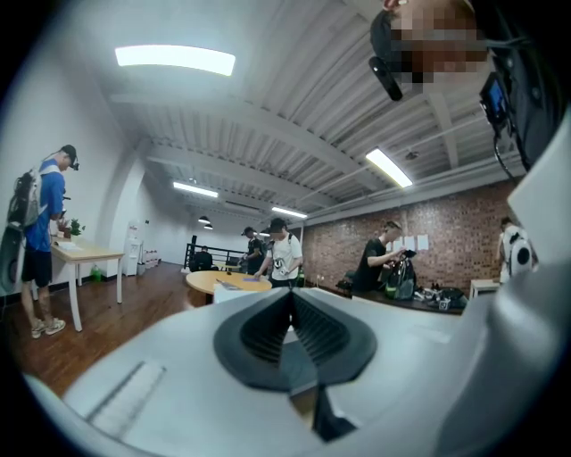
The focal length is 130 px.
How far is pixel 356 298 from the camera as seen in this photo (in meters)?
1.207

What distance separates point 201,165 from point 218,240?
2870 mm

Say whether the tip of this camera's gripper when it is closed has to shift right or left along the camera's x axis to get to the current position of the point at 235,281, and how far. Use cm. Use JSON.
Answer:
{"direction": "left", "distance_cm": 55.6}

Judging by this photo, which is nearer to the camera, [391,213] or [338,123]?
[338,123]

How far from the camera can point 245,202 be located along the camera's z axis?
443.7cm

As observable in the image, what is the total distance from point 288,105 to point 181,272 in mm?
4710

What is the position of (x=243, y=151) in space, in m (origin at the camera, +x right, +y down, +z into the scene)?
(-0.799, -1.374, 2.325)

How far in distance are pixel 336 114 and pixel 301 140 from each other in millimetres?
591

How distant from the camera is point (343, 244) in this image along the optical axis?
3654 millimetres

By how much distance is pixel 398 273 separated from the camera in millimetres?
1003

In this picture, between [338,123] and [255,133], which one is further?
[255,133]

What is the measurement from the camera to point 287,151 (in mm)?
2254

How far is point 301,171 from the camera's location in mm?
2852

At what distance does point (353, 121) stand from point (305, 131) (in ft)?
2.265

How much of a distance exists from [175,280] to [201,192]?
7.412 feet

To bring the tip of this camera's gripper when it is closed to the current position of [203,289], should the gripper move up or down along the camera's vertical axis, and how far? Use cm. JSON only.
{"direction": "down", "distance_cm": 49.4}

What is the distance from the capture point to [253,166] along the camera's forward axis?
279.1 centimetres

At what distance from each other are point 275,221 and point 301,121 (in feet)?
4.752

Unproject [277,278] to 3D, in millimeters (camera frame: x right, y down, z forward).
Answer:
(-90, 701, 1632)

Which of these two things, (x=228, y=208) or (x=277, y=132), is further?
(x=228, y=208)

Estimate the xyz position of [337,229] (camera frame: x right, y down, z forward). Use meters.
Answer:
(1.626, 0.209, 3.969)

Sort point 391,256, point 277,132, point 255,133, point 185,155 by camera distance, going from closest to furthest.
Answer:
point 391,256 → point 277,132 → point 255,133 → point 185,155

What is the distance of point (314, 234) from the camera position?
15.975ft

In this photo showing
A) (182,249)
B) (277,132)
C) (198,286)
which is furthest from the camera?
(182,249)

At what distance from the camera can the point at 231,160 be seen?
259.9cm

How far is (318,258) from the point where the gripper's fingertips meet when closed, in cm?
459.2

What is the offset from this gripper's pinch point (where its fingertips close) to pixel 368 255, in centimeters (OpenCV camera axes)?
(91.2, 30.9, 121.6)
